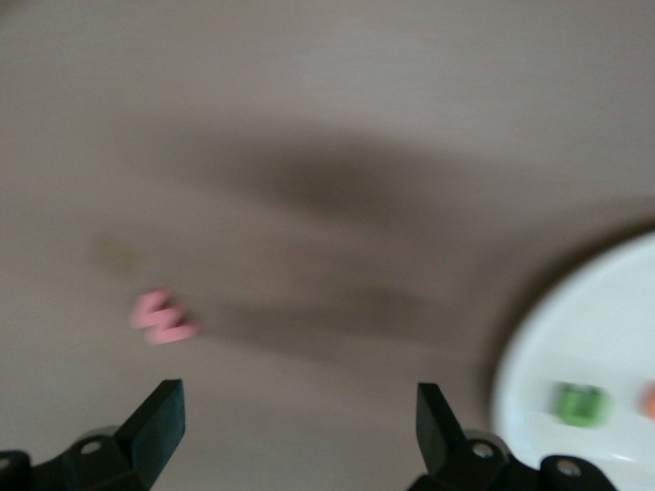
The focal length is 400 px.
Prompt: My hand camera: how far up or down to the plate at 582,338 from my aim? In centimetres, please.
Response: up by 0.4

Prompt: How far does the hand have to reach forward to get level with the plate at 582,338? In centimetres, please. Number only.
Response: 4.9

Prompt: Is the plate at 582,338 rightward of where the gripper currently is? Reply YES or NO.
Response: YES

